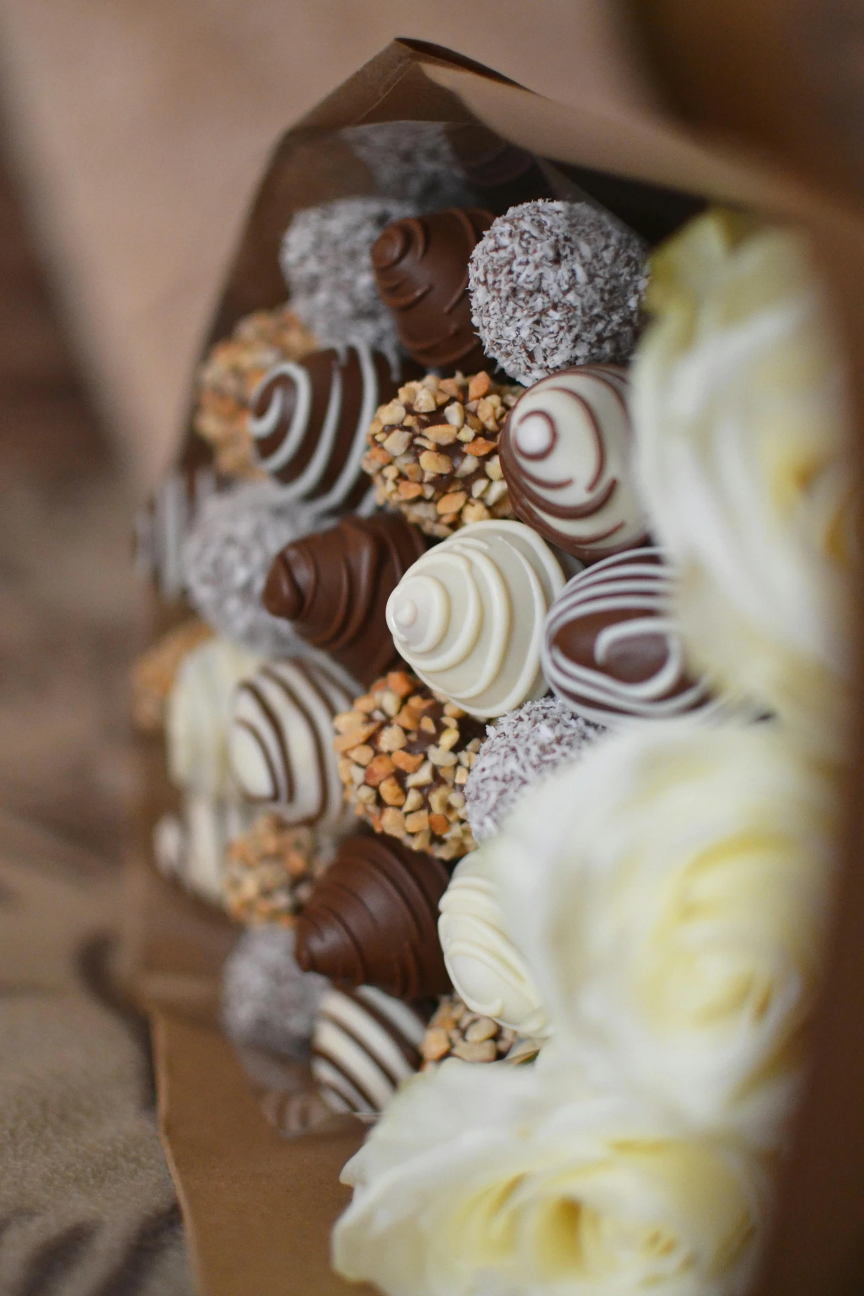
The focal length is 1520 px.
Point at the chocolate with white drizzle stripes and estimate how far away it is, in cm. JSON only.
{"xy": [574, 463], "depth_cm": 30.3}
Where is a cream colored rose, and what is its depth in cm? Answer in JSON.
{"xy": [679, 912], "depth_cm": 26.1}
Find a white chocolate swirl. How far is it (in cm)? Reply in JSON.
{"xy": [478, 615], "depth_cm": 31.6}
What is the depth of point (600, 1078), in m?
0.269
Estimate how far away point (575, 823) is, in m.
0.260
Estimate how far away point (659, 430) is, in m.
0.263
